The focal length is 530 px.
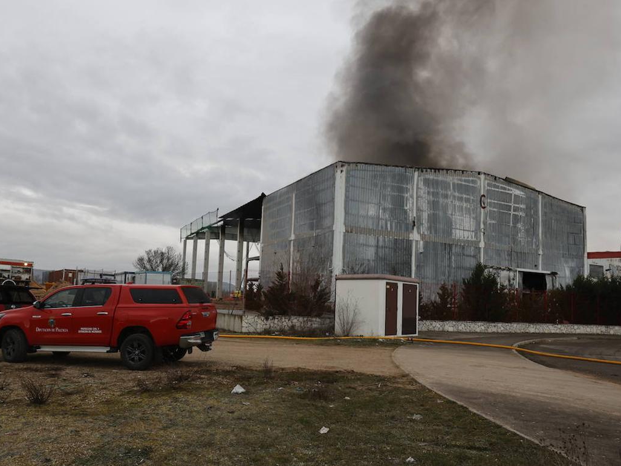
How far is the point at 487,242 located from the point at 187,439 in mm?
30354

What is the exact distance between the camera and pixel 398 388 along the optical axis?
31.4ft

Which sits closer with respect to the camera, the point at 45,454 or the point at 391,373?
the point at 45,454

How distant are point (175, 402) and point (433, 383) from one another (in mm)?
4997

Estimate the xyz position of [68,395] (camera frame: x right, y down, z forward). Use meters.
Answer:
(-3.63, 2.43, 7.92)

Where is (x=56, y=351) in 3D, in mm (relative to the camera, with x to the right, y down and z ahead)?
(-5676, 2656, 11818)

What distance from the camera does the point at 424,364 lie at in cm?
1335

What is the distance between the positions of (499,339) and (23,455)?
71.1 feet

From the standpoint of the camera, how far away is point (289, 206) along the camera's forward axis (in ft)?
111

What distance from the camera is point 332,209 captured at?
28.7 m

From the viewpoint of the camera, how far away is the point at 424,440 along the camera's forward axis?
616 cm

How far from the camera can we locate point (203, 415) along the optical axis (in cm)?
696

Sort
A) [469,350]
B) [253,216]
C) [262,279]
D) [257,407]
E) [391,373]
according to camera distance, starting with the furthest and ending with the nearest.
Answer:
[253,216] > [262,279] > [469,350] > [391,373] > [257,407]

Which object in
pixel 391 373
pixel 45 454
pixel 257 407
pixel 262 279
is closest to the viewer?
pixel 45 454

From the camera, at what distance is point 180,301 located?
1106 centimetres

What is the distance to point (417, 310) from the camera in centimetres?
2274

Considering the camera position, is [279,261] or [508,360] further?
[279,261]

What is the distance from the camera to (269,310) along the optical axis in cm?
2172

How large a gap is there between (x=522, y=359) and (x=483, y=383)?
6403 millimetres

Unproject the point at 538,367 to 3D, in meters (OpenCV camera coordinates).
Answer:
(5.94, 3.51, 14.09)

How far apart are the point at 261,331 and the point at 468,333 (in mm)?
10768

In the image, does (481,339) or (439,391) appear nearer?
(439,391)

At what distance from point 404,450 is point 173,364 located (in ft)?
23.5
